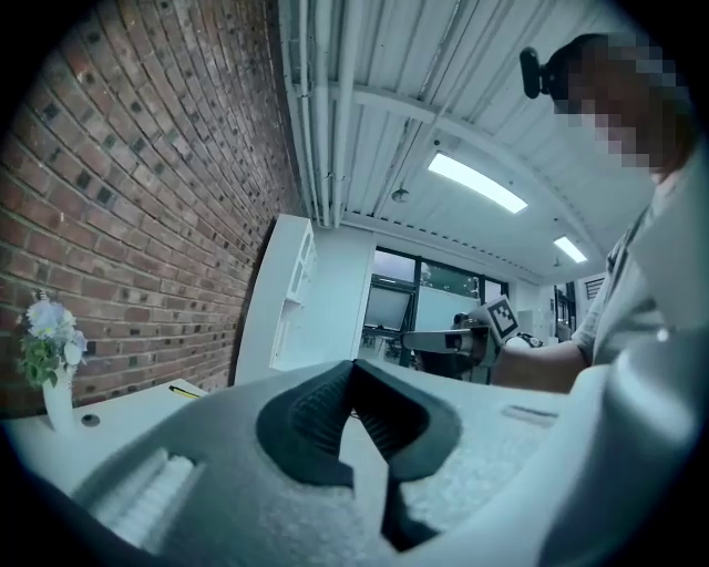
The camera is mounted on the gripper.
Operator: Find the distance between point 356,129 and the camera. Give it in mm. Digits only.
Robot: 1296
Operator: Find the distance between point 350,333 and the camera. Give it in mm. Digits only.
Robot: 2355
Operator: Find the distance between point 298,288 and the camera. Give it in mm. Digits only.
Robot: 1396
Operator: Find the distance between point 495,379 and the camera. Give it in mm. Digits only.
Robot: 197
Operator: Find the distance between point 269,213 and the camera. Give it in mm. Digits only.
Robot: 1193
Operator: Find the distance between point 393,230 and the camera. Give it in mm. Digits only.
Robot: 2750
